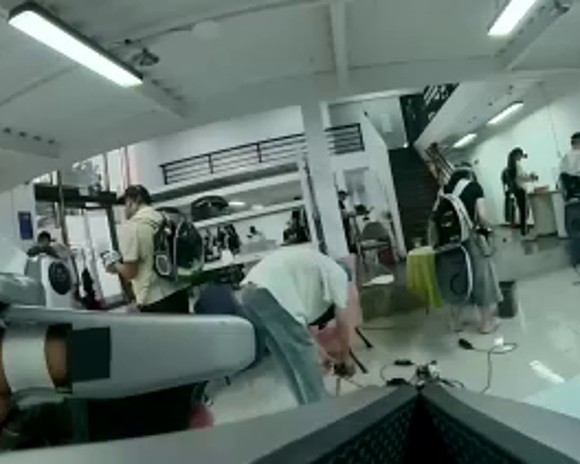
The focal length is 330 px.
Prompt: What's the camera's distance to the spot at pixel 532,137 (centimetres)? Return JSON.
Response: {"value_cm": 409.5}

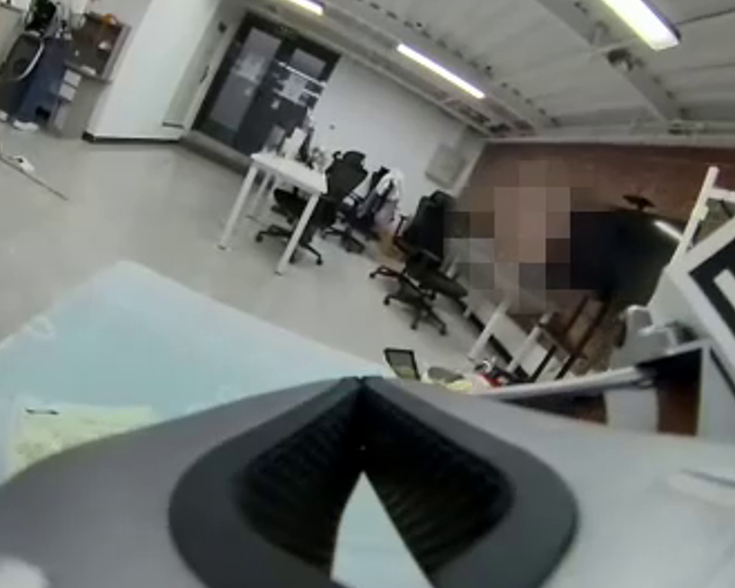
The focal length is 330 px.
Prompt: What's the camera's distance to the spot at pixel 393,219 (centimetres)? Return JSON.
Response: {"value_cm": 419.0}

